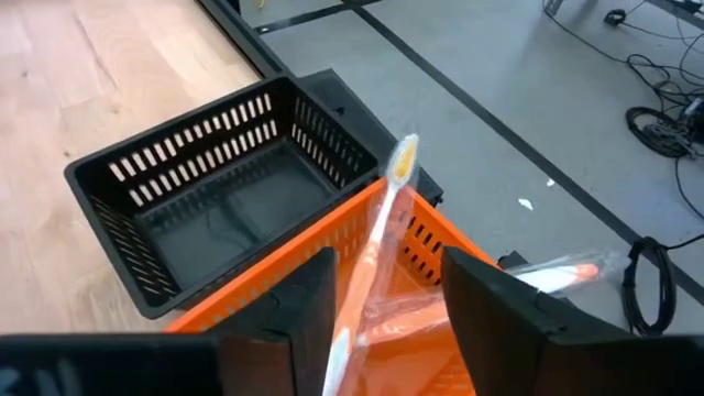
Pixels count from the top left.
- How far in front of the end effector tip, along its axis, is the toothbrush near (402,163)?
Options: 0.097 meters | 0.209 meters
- 0.097 meters
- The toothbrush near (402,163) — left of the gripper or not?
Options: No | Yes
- No
